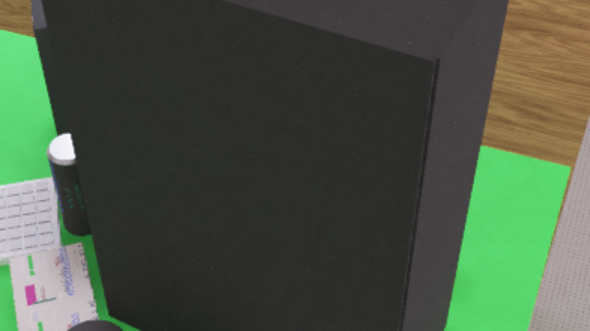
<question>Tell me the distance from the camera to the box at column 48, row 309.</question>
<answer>106.6cm</answer>
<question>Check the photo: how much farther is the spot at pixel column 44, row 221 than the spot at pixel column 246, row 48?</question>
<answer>46.5cm</answer>
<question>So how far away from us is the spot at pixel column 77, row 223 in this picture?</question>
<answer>116.8cm</answer>
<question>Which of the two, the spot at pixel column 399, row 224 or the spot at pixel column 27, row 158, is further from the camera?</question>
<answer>The spot at pixel column 27, row 158</answer>
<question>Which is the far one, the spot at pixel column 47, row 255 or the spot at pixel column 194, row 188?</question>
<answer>The spot at pixel column 47, row 255</answer>
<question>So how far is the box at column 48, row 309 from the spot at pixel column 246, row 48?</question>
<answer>48.9cm</answer>
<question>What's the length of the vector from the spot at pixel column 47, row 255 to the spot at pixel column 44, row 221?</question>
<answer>7.5cm</answer>
